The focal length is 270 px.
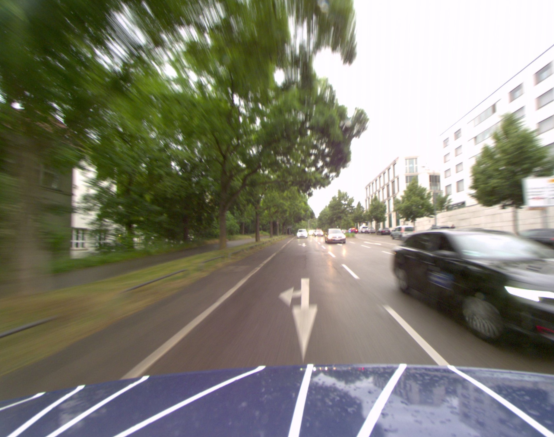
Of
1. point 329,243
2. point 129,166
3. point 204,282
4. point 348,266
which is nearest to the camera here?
point 204,282

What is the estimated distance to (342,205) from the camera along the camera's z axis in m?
46.4

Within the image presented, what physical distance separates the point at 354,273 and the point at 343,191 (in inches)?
1530

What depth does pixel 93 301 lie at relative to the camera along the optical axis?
583 centimetres

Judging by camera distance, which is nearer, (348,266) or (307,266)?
(348,266)

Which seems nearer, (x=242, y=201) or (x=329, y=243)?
(x=242, y=201)

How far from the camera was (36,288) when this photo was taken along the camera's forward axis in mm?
5140

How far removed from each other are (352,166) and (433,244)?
8543 mm

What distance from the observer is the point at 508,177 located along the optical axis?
18685 millimetres

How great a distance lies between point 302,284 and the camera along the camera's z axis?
25.9 ft

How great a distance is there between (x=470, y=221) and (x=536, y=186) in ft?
62.1

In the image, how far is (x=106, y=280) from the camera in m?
9.41

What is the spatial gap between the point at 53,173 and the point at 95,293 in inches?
780

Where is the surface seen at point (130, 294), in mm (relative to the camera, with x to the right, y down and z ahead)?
(-3293, 1748, 6741)

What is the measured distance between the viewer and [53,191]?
21693 millimetres

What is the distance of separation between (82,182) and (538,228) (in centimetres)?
3478

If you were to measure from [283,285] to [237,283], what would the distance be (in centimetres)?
145

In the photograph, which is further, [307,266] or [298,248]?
[298,248]

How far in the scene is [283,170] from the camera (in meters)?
19.3

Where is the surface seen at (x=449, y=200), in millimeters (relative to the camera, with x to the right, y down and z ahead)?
(27968, -2952, 41058)

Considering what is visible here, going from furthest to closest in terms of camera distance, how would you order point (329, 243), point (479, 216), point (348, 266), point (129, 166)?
1. point (479, 216)
2. point (329, 243)
3. point (129, 166)
4. point (348, 266)

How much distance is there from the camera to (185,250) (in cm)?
2067

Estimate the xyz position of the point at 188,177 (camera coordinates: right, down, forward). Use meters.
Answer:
(-7.09, -3.39, 24.14)
